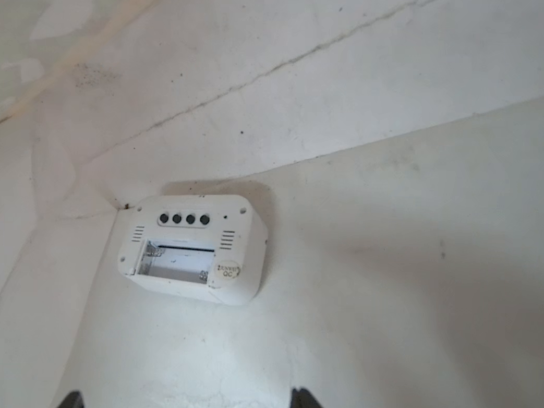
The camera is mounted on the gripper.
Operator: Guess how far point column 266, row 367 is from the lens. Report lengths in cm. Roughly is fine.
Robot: 20 cm
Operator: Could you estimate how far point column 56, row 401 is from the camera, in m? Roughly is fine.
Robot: 0.22 m
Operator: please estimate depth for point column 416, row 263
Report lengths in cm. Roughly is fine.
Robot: 20 cm
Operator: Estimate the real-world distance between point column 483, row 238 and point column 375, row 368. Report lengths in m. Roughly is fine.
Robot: 0.08 m
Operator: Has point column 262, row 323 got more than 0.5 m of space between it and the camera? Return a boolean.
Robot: false
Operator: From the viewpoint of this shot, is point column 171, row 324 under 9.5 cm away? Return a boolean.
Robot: false
